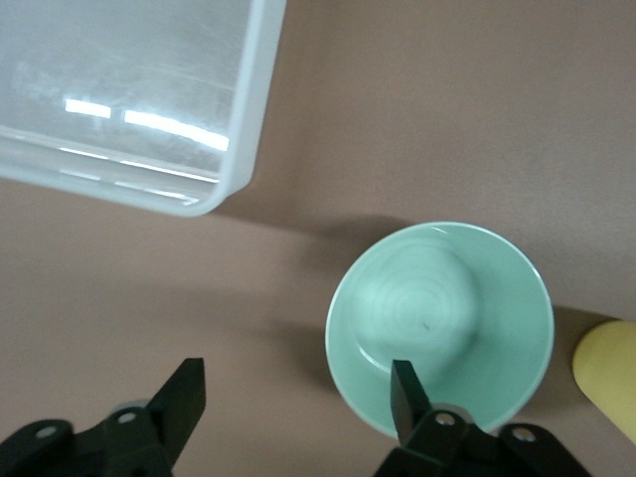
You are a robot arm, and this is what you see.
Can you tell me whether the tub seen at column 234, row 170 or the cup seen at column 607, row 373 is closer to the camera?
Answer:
It's the tub.
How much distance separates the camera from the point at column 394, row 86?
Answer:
That's 22.4 cm.
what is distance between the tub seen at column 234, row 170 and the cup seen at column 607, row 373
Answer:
The distance is about 23.5 cm.
